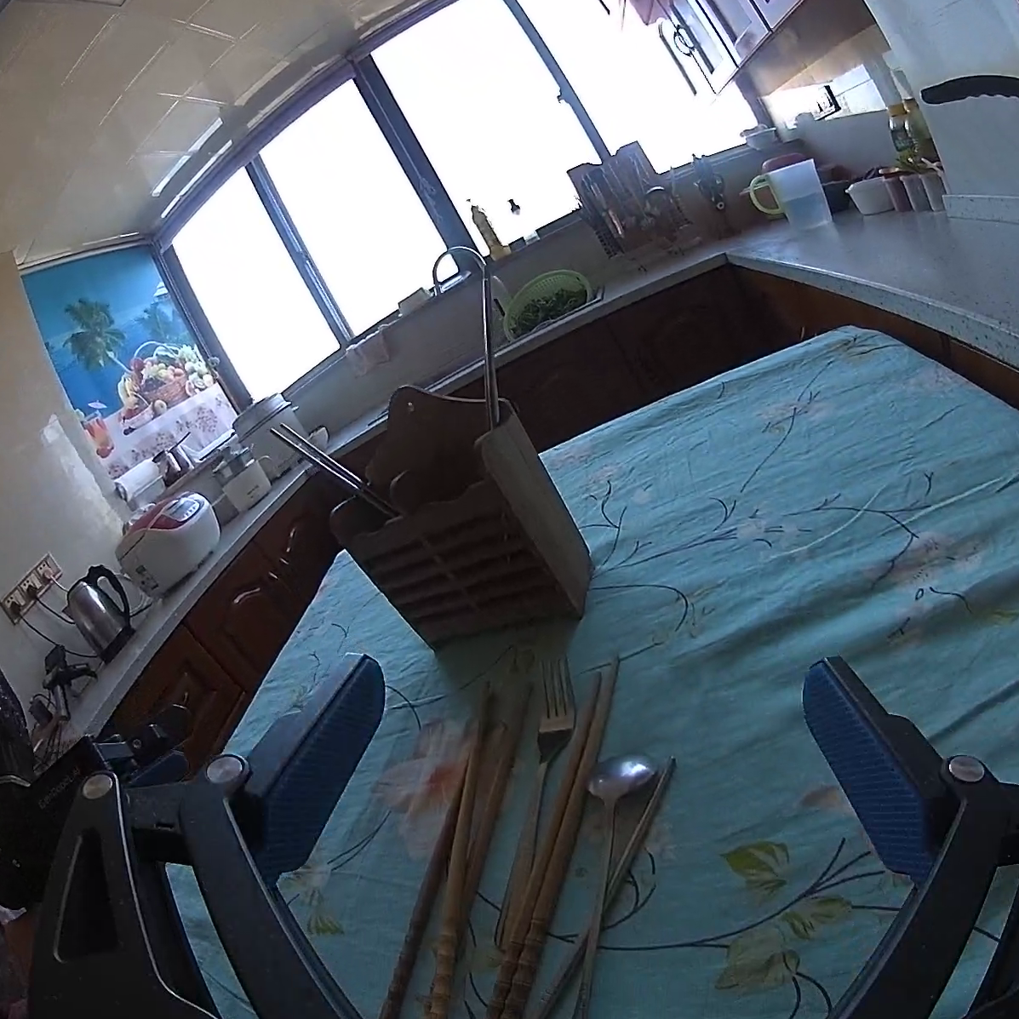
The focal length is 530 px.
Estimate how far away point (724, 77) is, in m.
1.039
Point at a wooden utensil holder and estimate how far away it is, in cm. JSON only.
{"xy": [478, 547], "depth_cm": 32.2}
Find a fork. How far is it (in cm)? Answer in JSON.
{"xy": [556, 705], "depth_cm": 27.8}
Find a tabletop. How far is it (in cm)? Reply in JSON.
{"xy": [920, 471], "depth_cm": 28.5}
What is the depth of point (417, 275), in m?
1.963
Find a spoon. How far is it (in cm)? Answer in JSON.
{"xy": [620, 777], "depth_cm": 21.4}
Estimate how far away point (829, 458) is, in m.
0.347
